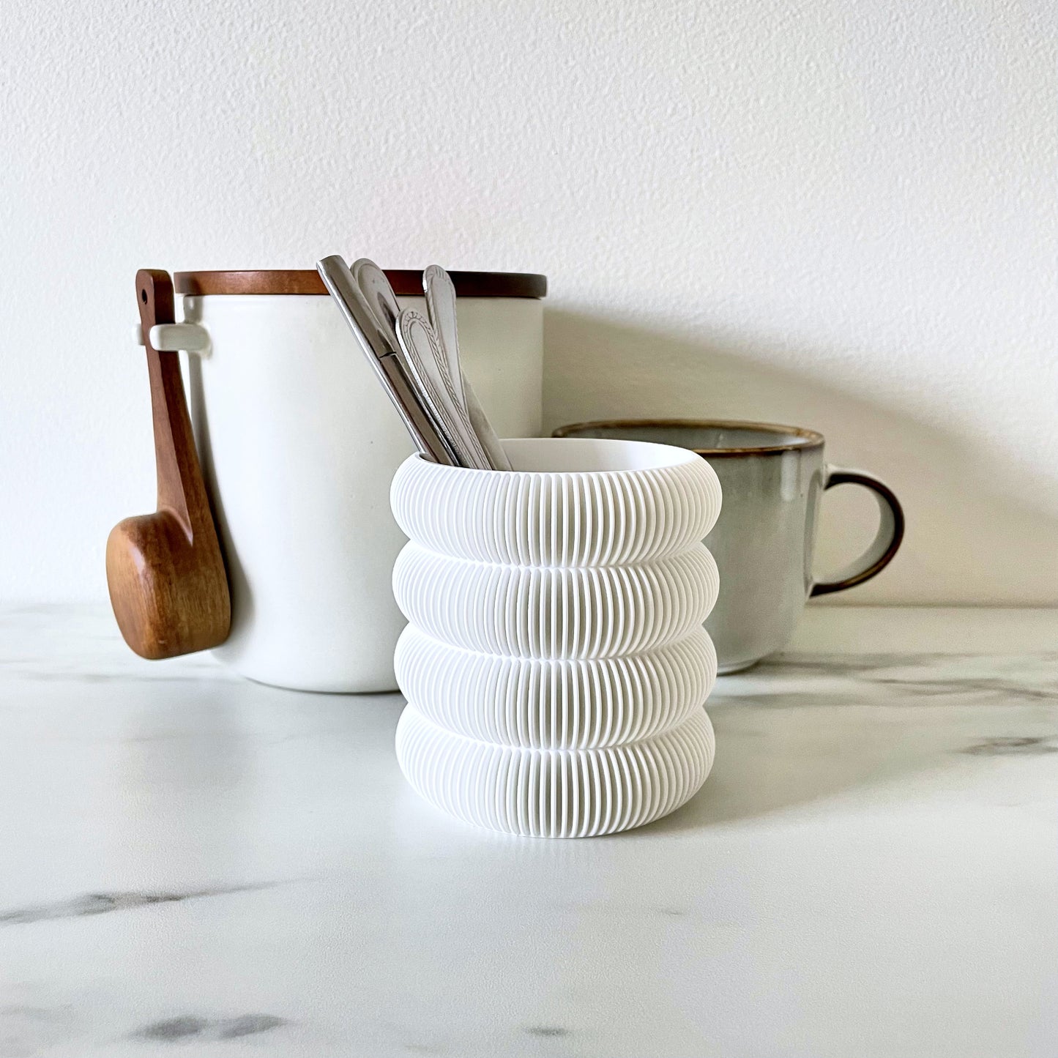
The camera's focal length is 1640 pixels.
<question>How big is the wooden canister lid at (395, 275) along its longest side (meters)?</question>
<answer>0.134m</answer>
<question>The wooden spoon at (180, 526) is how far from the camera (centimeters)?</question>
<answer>61.6cm</answer>
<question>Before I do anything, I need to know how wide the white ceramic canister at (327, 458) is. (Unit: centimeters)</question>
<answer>12.6cm</answer>
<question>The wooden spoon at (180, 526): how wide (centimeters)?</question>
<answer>3.8cm</answer>
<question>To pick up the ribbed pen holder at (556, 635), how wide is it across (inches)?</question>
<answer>3.7in</answer>
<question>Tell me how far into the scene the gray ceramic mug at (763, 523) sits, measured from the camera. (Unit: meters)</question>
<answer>0.609m</answer>
